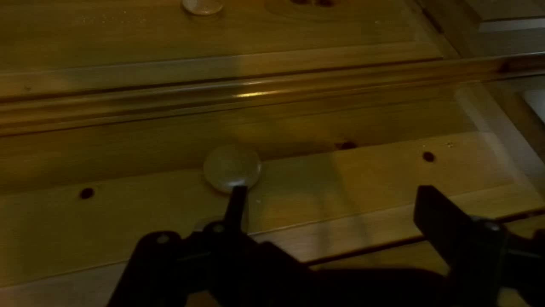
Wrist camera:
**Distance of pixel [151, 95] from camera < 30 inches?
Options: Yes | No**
Yes

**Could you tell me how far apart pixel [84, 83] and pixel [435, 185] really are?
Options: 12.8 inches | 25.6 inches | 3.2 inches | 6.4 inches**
12.8 inches

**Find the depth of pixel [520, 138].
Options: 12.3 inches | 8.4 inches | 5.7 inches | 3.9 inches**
12.3 inches

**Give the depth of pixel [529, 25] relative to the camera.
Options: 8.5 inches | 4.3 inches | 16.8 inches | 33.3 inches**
16.8 inches

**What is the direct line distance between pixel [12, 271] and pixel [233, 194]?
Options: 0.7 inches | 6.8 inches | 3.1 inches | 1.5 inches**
6.8 inches

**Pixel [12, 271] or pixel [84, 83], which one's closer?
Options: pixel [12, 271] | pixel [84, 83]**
pixel [12, 271]

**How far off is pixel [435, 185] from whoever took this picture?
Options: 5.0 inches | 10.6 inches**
10.6 inches

